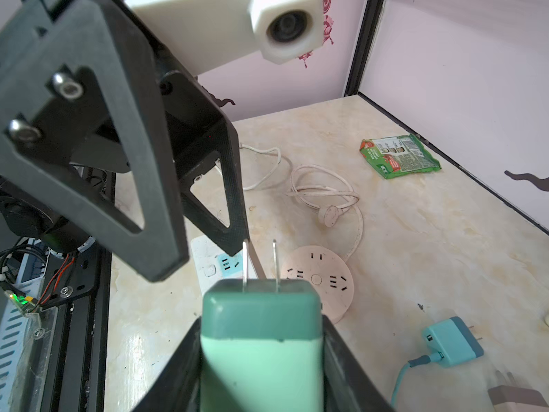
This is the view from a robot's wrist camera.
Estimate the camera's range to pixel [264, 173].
50.4 cm
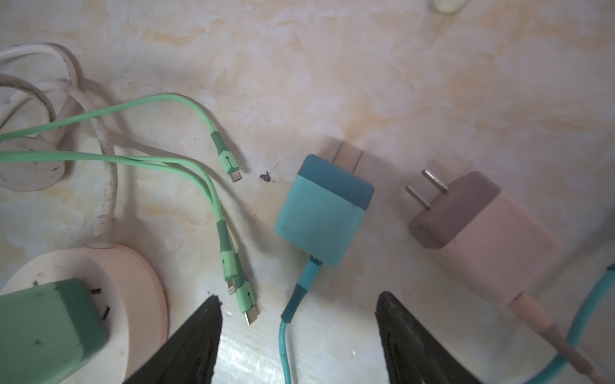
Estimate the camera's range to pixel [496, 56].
13.9 cm
